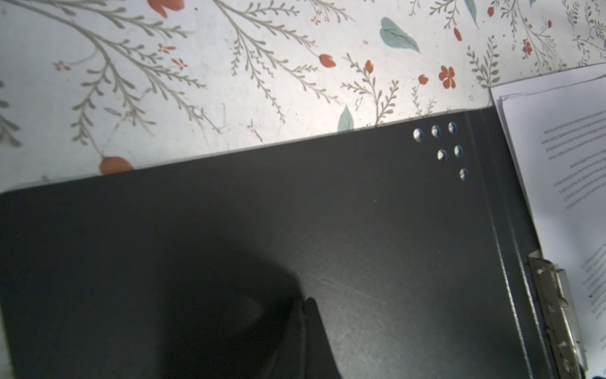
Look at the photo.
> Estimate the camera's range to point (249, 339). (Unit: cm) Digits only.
9.1
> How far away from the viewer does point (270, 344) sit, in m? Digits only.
0.093
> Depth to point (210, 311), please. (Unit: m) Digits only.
0.087
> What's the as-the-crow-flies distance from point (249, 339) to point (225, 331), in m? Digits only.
0.011
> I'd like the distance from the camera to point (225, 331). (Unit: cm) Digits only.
8.8
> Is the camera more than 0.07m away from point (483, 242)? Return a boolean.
True
